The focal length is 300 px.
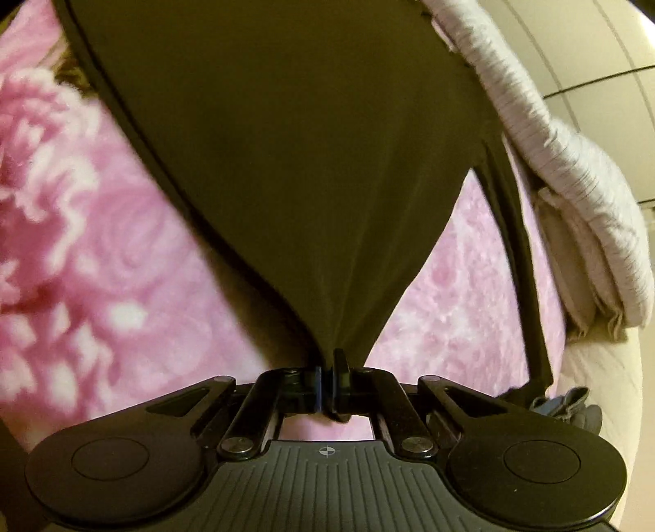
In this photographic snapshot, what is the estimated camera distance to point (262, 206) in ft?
0.478

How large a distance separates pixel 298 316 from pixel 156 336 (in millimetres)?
71

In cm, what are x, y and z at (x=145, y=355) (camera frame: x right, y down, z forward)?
(-8.2, 3.6, 12.4)

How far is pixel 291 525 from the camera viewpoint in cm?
3.6

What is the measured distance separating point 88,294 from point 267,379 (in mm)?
99

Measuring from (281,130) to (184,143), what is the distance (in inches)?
2.26

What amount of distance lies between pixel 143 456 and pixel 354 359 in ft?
0.432

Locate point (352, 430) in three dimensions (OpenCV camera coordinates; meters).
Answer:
(0.022, 0.090, 0.162)

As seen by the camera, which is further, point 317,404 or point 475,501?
point 317,404

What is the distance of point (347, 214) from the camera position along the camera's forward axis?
17.3 centimetres

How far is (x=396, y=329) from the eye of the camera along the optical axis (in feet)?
0.729

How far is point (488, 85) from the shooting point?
1.644 feet

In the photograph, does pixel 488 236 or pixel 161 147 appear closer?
pixel 161 147

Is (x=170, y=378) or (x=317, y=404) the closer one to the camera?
(x=317, y=404)

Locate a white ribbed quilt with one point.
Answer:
(564,163)

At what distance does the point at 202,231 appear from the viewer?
0.452ft

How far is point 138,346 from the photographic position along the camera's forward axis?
0.122 metres

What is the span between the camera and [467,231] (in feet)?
1.065
